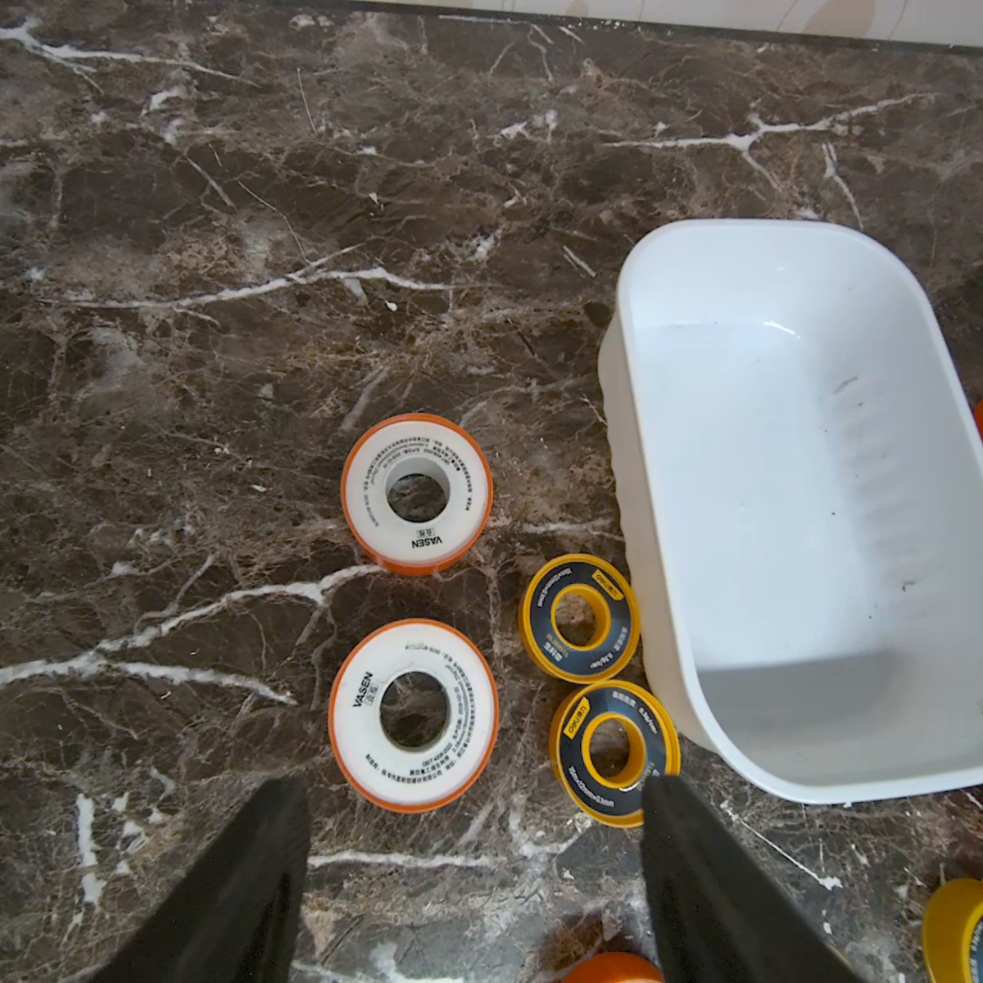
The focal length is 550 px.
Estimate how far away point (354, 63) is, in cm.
36.3
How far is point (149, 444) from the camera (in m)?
0.276
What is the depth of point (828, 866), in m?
0.256
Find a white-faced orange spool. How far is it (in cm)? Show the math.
Location: (414, 445)
Edges: (362, 546), (471, 437)
Size in pixels = √((471 − 362)² + (546 − 437)²) = 154 px
True size ≈ 7.2 cm
Distance = focal length × true size ÷ size in pixels = 550 × 7.2 ÷ 154 = 25.7 cm
